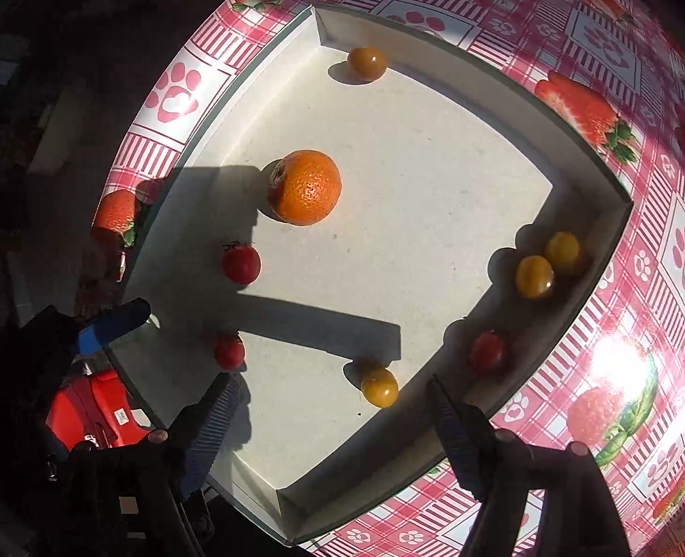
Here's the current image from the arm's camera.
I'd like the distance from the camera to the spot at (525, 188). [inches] Roughly 5.0 inches
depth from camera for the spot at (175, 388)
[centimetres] Roughly 18.6 centimetres
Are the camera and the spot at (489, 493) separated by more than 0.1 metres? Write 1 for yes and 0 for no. 0
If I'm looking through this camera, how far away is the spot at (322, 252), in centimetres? Roughly 15.4 centimetres
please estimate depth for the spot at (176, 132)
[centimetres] Roughly 16.5 centimetres
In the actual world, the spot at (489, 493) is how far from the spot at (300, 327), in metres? Roughly 0.127 metres
